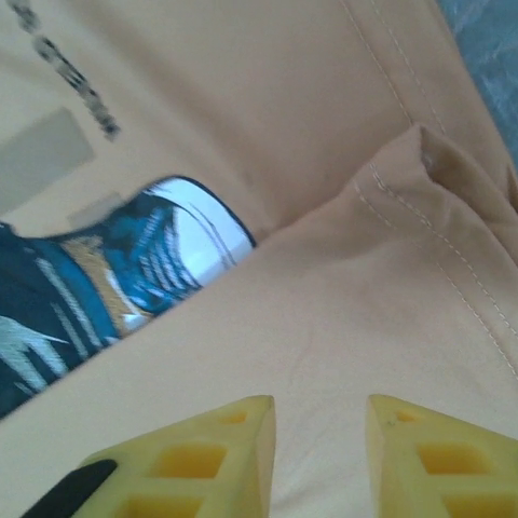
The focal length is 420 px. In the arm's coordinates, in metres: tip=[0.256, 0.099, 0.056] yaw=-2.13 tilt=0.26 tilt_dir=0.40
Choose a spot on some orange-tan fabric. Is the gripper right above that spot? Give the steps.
Orange-tan fabric: at (399, 277)
Where the gripper would land: (350, 325)
Gap right in the picture ≈ 0.014 m
Gap up in the picture ≈ 0.017 m
Picture right, in the arm's axes = (cos(yaw), sin(yaw)) = (cos(-2.13), sin(-2.13)) = (-0.531, -0.848)
Picture up, in the arm's axes = (-sin(yaw), cos(yaw)) = (0.848, -0.531)
Move = gap right × picture right + gap up × picture up = 0.014 × (-0.531, -0.848) + 0.017 × (0.848, -0.531) = (0.007, -0.021) m
Target = tip + move = (0.256, 0.099) + (0.007, -0.021) = (0.263, 0.078) m
Distance to move = √(0.007² + (-0.021)²) = 0.022 m
Lined up (within 0.02 m)? 0.022 ≥ 0.02, so no
